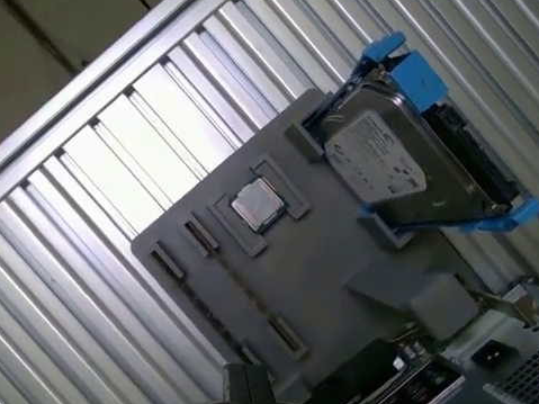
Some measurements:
In reality, the square silver processor chip is 0.035 m wide.
The depth at the square silver processor chip is 0.359 m.
